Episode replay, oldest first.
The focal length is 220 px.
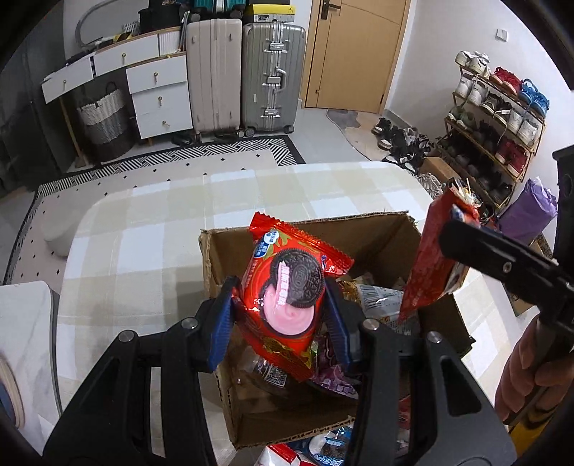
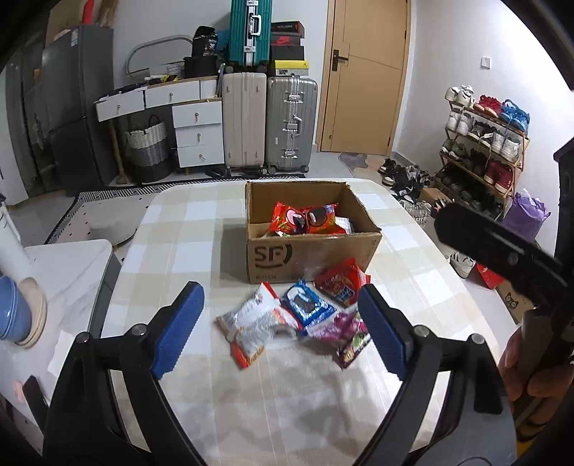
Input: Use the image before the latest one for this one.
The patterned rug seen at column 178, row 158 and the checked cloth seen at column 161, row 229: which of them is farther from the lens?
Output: the patterned rug
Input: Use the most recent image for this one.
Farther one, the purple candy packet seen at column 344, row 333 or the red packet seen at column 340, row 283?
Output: the red packet
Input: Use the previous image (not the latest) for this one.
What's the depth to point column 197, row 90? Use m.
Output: around 1.19 m
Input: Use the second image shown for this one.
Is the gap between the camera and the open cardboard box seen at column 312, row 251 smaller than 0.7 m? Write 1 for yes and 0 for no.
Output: 1
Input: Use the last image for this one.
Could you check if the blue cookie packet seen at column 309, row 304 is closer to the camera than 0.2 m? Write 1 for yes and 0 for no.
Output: 0
